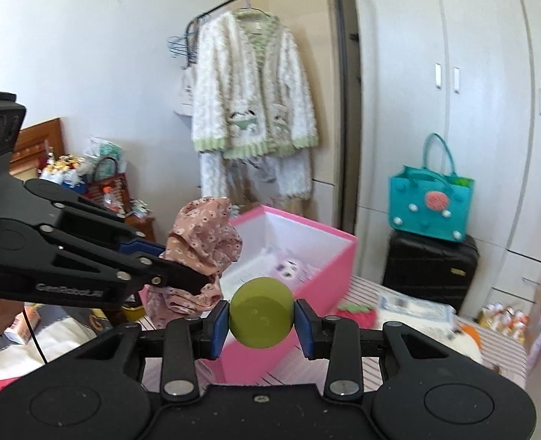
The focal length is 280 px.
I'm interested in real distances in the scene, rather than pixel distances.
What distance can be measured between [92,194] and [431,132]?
56.37 inches

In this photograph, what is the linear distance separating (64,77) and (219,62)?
0.790 m

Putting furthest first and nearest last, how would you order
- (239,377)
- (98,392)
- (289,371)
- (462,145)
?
1. (462,145)
2. (289,371)
3. (239,377)
4. (98,392)

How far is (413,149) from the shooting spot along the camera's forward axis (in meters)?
0.934

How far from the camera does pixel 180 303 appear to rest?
0.173m

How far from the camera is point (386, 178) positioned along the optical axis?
3.437 ft

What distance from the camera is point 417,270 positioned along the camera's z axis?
2.800 feet

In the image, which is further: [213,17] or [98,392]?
[213,17]

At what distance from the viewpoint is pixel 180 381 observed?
6.0cm

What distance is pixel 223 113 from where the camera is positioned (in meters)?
0.955

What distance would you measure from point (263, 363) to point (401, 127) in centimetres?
96.1

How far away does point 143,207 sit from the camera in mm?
1204

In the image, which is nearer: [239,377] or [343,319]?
[343,319]

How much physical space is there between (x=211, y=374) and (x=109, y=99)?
1386 millimetres

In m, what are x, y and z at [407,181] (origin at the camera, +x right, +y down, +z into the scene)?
(0.442, -0.131, 0.823)

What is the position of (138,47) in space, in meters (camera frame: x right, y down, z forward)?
(-0.668, -0.916, 1.143)

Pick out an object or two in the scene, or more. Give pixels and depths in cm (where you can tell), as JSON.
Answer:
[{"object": "striped table", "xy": [368, 362]}, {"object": "black suitcase", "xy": [429, 268], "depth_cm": 82.3}, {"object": "strawberry plush", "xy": [354, 313]}, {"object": "teal bag", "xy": [431, 209], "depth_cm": 80.4}, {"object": "green soft ball", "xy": [262, 312], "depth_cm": 14.4}, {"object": "white tissue pack", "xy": [415, 306], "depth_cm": 38.2}]

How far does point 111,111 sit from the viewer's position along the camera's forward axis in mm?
1173
